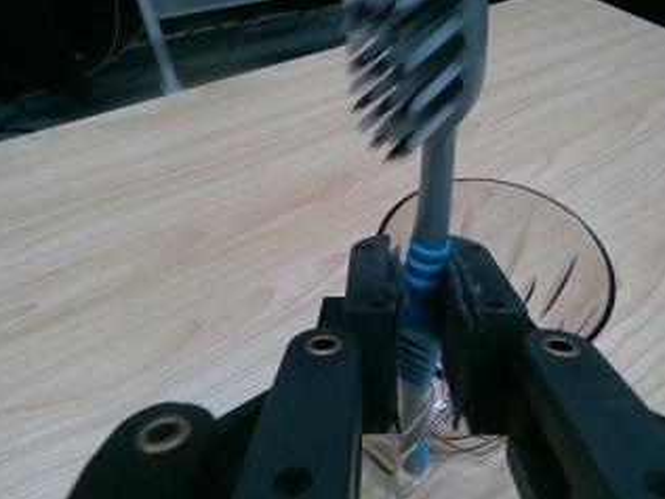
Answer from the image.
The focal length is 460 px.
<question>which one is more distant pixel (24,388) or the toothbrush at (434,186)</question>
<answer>Pixel (24,388) is more distant.</answer>
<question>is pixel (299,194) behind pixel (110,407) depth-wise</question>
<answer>yes</answer>
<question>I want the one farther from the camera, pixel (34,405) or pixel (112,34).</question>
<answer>Pixel (112,34) is farther.</answer>
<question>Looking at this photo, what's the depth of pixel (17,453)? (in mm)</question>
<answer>Roughly 214 mm.</answer>
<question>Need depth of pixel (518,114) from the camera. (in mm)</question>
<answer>The depth is 370 mm.</answer>
